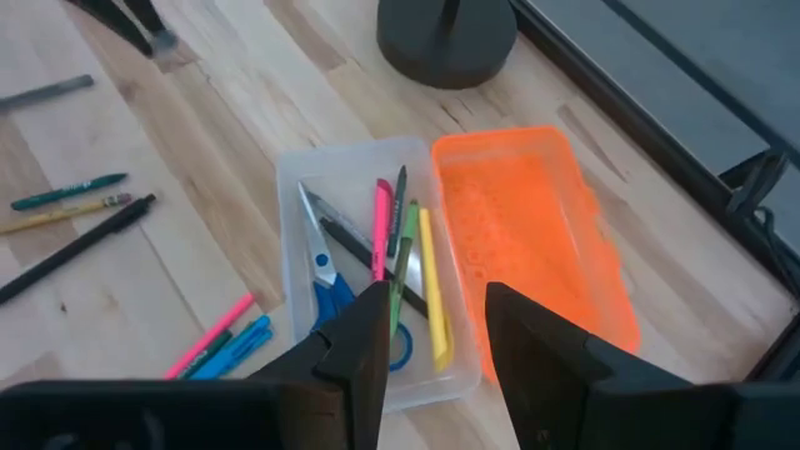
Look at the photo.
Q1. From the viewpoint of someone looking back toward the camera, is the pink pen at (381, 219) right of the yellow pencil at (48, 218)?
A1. no

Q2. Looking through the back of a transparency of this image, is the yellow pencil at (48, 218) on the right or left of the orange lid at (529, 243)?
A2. right

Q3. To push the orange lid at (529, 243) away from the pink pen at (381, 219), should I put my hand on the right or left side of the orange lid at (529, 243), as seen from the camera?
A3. left

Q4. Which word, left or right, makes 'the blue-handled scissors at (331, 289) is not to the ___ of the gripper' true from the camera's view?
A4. right

